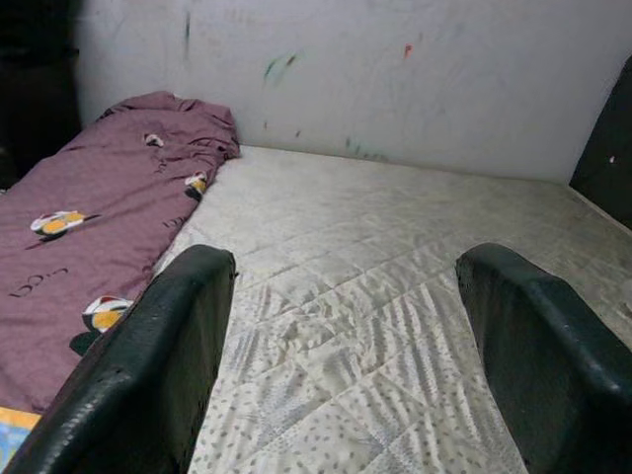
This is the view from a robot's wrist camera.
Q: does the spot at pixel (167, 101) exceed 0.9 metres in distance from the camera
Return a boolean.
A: true
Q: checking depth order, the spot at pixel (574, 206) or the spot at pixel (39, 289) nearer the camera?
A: spot at pixel (39, 289)
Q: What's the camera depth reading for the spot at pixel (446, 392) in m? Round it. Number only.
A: 0.6
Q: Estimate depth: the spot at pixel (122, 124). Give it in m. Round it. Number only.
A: 1.2
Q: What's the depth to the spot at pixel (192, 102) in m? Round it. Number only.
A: 1.3
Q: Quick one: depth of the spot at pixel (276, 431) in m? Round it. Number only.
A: 0.5
